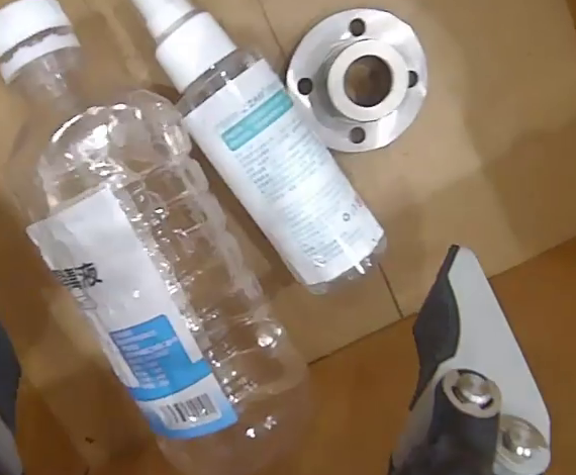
From the look of it, the round metal flange at <356, 81> is 204mm from the camera.
The depth of the white-labelled spray bottle at <261, 143> is 175mm.
Between the spot at pixel <511, 261> and the spot at pixel <443, 392>, the greater distance from the camera belongs to the spot at pixel <511, 261>.
The distance from the camera to the spot at pixel <374, 75> is 198mm.
From the look of it, the spot at pixel <230, 56> is 175mm from the camera.
The range from the camera to the spot at pixel <246, 436> is 168mm.
From the viewpoint of this photo, the spot at pixel <288, 210> is 183mm away.
From the lens, the spot at pixel <404, 163> is about 219mm away.
